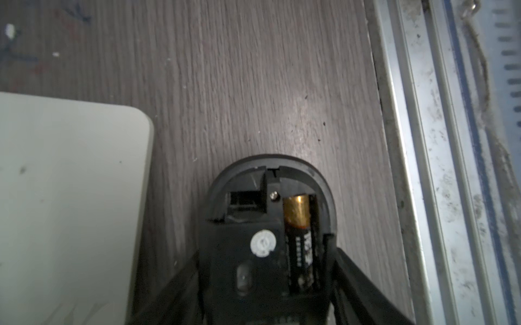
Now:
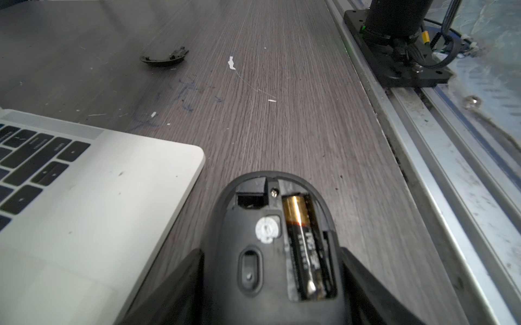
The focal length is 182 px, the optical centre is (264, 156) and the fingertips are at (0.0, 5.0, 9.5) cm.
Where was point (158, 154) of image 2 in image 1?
[74, 129]
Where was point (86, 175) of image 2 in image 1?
out of view
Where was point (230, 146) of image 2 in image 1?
[182, 93]
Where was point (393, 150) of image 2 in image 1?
[377, 81]
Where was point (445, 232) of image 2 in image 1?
[403, 170]
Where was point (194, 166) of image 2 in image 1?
[141, 144]
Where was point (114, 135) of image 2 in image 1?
out of view
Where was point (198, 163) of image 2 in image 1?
[146, 137]
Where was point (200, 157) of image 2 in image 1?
[146, 127]
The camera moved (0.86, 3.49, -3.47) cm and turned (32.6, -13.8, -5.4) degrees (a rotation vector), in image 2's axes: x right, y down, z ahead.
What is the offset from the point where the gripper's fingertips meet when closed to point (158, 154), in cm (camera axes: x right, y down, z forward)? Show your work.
Same point in image 1: (74, 129)
Lens distortion: small
Without the rotation = (74, 129) rotated by (-32.6, 13.8, 5.4) degrees = (140, 218)
Parallax in y = 218 - 154 = 64 px
Pixels from centre = 218 - 156 = 62 px
Depth = (focal length * move down - pixels from centre * move ahead) / parallax = (182 * 3.49 - 62 * (-3.47)) / 64 = (635.18 - (-215.14)) / 64 = 850.32 / 64 = 13.3 cm
Right of the camera = (x - centre x) * depth / focal length = (158 - 264) * 13.3 / 182 = -7.7 cm
Down from the camera = (y - centre y) * depth / focal length = (154 - 156) * 13.3 / 182 = -0.1 cm
Offset = (right, down, depth) - fingertips = (-7.7, -0.1, 13.3) - (0.0, 5.0, 9.5) = (-7.7, -5.1, 3.8) cm
Between the fingers? no
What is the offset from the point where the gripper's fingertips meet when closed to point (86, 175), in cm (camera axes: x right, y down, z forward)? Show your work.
Same point in image 1: out of view, so can't triangulate
Depth by eye: about 12.8 cm
Right of the camera = (x - centre x) * depth / focal length = (86 - 264) * 12.8 / 182 = -12.5 cm
Down from the camera = (y - centre y) * depth / focal length = (175 - 156) * 12.8 / 182 = 1.3 cm
Offset = (right, down, depth) - fingertips = (-12.5, 1.3, 12.8) - (0.0, 5.0, 9.5) = (-12.5, -3.7, 3.3) cm
Between the fingers? no
